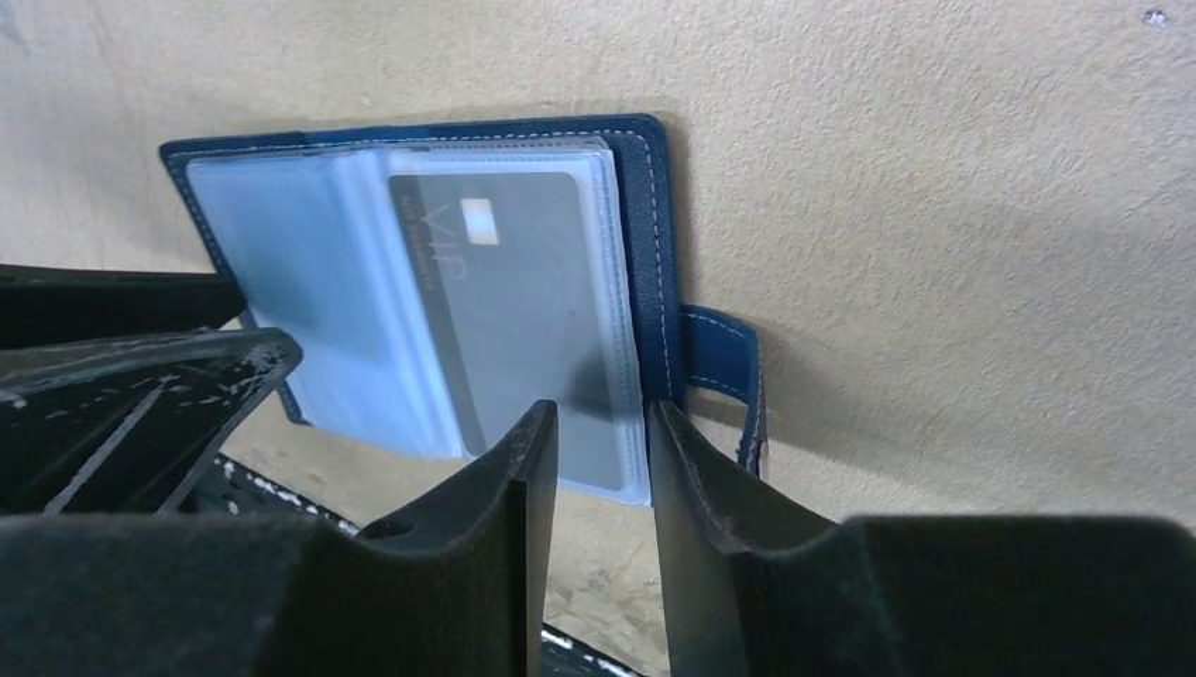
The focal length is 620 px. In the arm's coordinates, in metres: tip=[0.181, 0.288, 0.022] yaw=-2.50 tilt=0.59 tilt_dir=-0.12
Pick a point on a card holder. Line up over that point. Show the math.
Card holder: at (696, 344)
Going straight down, the gripper lands at: (611, 400)
Error right in the image ~ 0.020 m
Error up in the image ~ 0.018 m
Image right, in the arm's axes = (cos(yaw), sin(yaw)) = (cos(-2.50), sin(-2.50)) = (-0.801, -0.598)
Image up, in the arm's axes = (-sin(yaw), cos(yaw)) = (0.598, -0.801)
Move = error right * image right + error up * image up = 0.020 * (-0.801, -0.598) + 0.018 * (0.598, -0.801) = (-0.005, -0.026) m
Goal = tip + move = (0.181, 0.288) + (-0.005, -0.026) = (0.176, 0.262) m
Length of the move = sqrt((-0.005)**2 + (-0.026)**2) = 0.026 m
Already lined up (within 0.02 m)? 0.026 >= 0.02, so no
